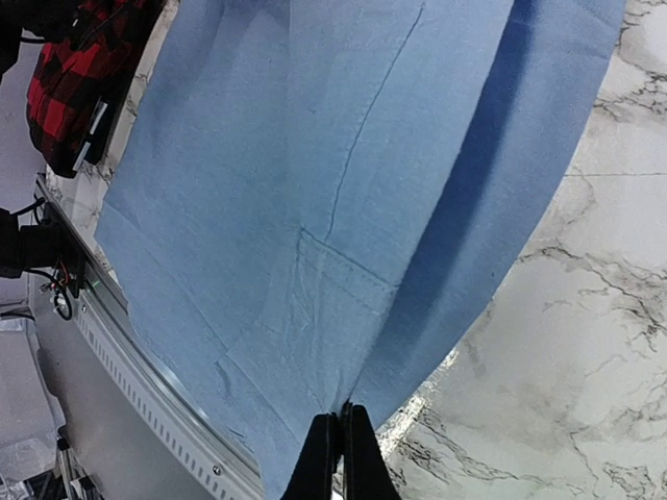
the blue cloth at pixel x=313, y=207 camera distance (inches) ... 8.3
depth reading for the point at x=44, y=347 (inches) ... 21.2
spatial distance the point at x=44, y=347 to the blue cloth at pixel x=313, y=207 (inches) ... 26.6
